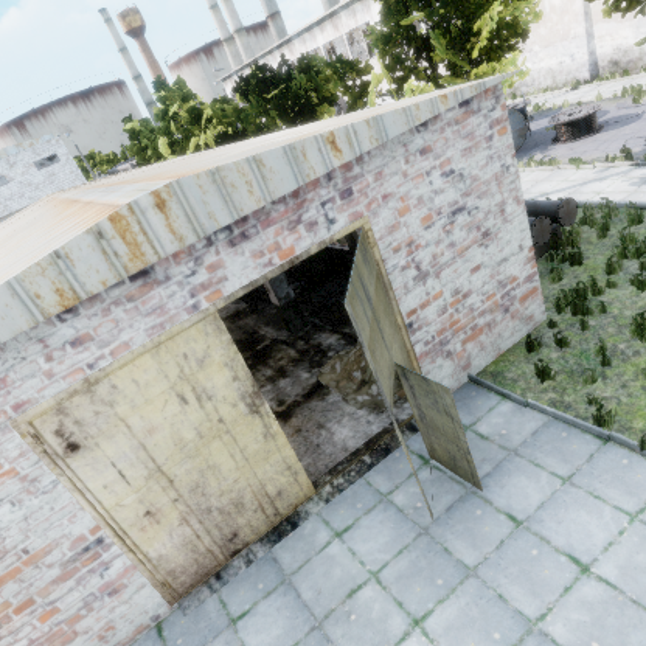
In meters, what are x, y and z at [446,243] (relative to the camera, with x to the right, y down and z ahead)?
(2.24, -1.43, 8.99)

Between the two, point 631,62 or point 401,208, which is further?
point 631,62

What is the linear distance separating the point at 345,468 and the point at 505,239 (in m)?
5.36

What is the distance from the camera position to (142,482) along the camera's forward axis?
715cm

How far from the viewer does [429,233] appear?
8.75 metres

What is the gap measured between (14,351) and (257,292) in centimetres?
1310

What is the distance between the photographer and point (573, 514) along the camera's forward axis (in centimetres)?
668

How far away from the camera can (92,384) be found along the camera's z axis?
21.5ft

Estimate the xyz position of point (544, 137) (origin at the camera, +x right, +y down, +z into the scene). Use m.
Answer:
(10.23, -8.51, 23.09)

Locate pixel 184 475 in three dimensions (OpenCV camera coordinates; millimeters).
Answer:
(-2089, 2318, 7448)

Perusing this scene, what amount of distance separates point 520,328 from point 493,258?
1858 mm

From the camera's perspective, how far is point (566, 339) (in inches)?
381

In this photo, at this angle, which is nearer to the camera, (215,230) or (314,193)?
(215,230)

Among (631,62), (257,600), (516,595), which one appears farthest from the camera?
(631,62)

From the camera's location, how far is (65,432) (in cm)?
651

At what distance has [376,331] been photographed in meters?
6.92

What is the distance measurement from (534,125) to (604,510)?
23949mm

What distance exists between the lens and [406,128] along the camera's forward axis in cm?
777

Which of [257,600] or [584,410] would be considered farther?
[584,410]

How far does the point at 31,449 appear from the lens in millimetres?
6363

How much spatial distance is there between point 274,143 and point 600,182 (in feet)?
41.5

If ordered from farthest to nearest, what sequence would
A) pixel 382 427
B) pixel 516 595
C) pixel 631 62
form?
pixel 631 62 > pixel 382 427 > pixel 516 595

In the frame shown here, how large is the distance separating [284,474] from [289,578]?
5.25ft
